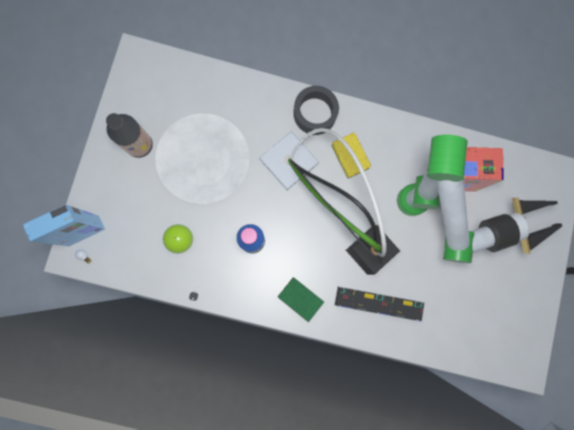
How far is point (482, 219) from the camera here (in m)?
1.14

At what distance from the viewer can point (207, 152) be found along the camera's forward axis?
113.5 centimetres

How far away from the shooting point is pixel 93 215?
1078mm

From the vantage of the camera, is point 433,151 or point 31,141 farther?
point 31,141

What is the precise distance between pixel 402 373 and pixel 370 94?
1.14m

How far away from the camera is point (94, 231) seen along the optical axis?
108.5cm

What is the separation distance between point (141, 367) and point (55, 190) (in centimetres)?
133.9

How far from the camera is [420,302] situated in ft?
3.51

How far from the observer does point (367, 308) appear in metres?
1.07

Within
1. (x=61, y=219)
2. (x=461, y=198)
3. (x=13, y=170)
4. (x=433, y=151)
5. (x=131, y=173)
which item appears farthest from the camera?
(x=13, y=170)

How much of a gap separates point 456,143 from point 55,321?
0.91 m

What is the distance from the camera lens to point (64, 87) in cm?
202.5

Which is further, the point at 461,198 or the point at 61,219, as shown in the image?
the point at 61,219

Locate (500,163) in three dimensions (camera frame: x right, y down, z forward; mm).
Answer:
(454, -109, 1002)

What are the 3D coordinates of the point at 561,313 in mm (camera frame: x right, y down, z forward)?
(1152, 412, 1962)

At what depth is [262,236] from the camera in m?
1.00

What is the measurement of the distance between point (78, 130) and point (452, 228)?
5.398 ft

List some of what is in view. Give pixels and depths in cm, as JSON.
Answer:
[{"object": "plate", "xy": [202, 159], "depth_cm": 113.3}, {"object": "bottle", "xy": [250, 238], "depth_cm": 95.9}, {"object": "sponge", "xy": [346, 158], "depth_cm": 111.4}, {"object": "box", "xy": [379, 304], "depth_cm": 106.8}]
